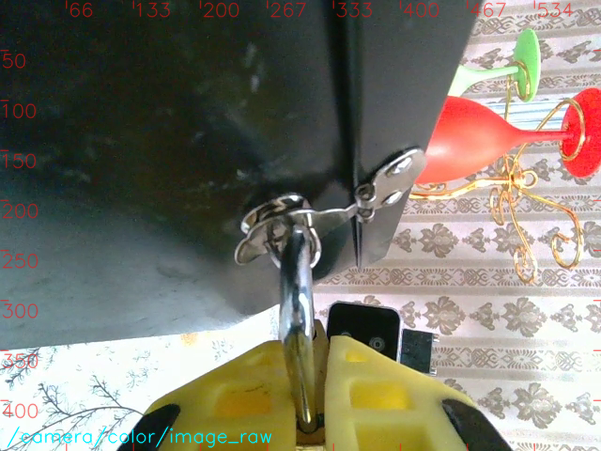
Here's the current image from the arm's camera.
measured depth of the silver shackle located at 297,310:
66 mm.
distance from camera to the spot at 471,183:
422 mm.
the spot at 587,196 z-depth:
689 mm.
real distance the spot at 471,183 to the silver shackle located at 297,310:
411 mm.
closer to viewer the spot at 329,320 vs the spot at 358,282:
The spot at 329,320.
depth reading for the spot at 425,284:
683 mm.
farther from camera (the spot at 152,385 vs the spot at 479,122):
The spot at 479,122.
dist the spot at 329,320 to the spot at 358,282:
503 mm.
